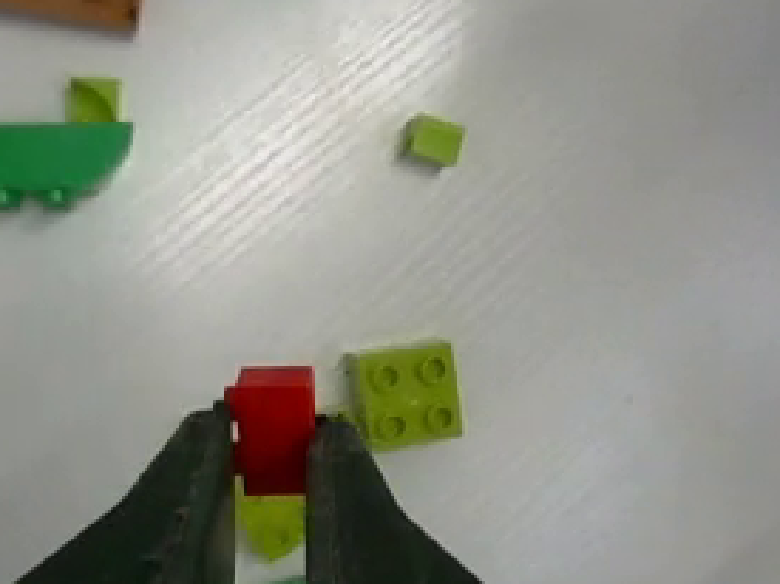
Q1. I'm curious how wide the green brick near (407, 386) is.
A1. 0.035 meters.

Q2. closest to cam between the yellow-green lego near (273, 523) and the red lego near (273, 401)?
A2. The red lego.

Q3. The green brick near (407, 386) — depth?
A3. 0.360 meters.

